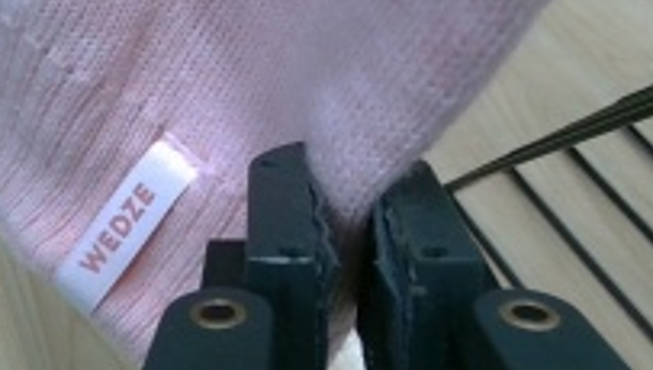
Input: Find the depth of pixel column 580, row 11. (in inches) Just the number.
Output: 14.9
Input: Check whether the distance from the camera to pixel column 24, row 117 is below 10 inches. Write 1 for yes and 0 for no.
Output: 1
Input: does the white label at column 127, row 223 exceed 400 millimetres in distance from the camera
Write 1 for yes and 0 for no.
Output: 0
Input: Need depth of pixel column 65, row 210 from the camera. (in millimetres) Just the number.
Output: 153
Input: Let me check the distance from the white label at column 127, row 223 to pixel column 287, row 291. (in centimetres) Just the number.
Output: 8.3
